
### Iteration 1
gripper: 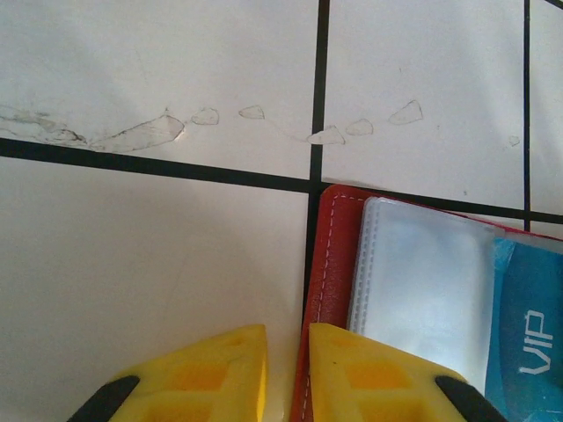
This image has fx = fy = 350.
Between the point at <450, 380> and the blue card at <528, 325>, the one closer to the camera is the point at <450, 380>.
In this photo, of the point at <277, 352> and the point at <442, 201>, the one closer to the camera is the point at <277, 352>.

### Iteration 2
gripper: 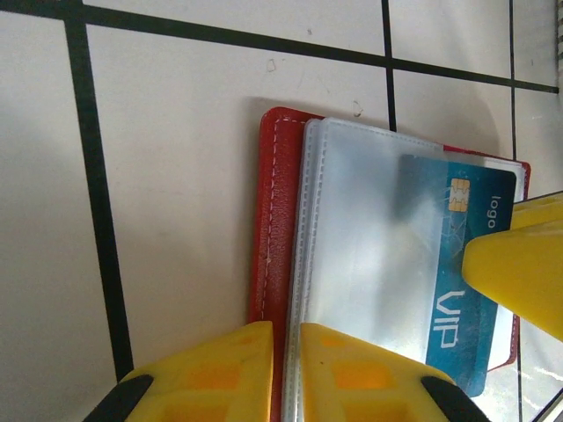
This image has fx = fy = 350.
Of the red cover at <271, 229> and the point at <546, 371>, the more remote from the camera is the point at <546, 371>.
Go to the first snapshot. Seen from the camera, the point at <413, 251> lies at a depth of 11 cm.

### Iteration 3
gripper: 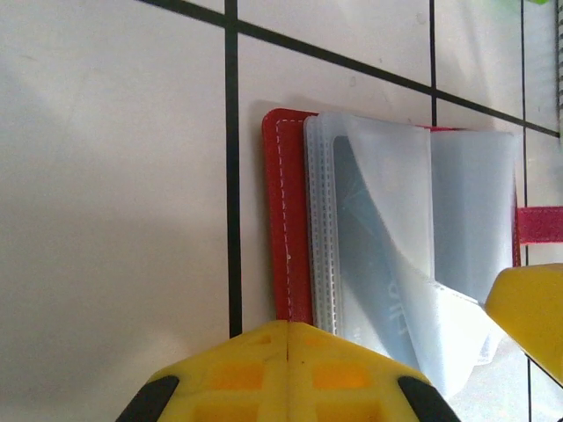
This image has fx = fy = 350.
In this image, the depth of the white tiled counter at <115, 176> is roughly 8 cm.
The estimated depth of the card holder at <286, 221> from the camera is 10 cm.
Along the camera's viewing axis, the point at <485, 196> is 15 cm out.

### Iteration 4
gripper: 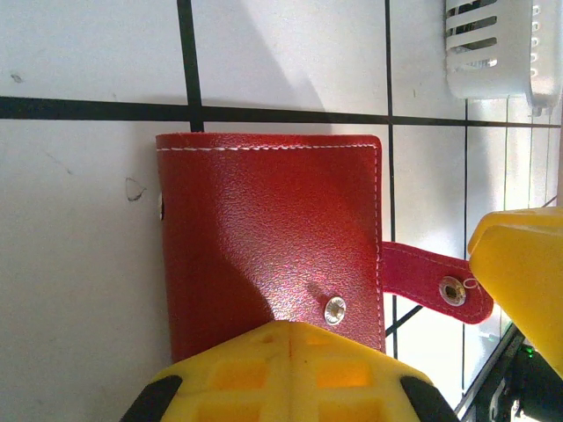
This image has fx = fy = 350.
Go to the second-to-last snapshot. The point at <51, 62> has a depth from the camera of 7 cm.
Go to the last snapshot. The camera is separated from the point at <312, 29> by 12 cm.
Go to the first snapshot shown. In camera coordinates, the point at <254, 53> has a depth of 10 cm.
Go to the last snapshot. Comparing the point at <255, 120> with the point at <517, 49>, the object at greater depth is the point at <517, 49>.
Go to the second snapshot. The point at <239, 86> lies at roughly 9 cm from the camera.
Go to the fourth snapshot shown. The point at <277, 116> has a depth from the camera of 11 cm.
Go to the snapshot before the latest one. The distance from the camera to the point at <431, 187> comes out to 13 cm.
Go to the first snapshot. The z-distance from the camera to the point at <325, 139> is 11 cm.
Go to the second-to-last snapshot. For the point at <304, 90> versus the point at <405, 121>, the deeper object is the point at <405, 121>.
